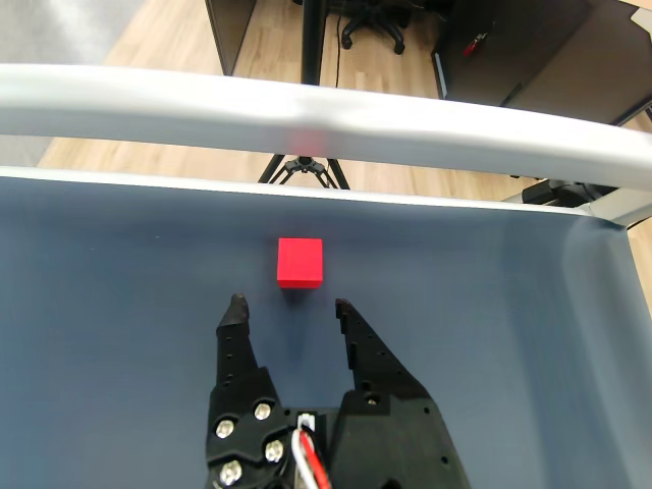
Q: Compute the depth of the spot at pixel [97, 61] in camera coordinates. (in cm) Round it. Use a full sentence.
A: The spot at pixel [97, 61] lies at roughly 115 centimeters from the camera.
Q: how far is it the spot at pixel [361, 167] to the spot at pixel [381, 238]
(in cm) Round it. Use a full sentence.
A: From the spot at pixel [361, 167] to the spot at pixel [381, 238] it is 98 centimeters.
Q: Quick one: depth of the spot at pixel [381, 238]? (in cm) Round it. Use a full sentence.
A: The camera sees the spot at pixel [381, 238] at a depth of 22 centimeters.
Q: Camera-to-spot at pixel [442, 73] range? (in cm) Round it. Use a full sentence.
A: The distance from the camera to the spot at pixel [442, 73] is 131 centimeters.
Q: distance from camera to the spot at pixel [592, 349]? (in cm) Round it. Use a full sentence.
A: The camera's distance to the spot at pixel [592, 349] comes out to 21 centimeters.
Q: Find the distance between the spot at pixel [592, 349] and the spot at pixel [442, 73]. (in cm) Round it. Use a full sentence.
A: The actual distance between the spot at pixel [592, 349] and the spot at pixel [442, 73] is close to 154 centimeters.
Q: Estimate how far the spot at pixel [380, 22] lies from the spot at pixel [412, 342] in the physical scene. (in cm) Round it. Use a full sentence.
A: The straight-line distance between the spot at pixel [412, 342] and the spot at pixel [380, 22] is 187 centimeters.
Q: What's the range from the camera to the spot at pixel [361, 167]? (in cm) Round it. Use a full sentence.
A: The estimated depth of the spot at pixel [361, 167] from the camera is 113 centimeters.
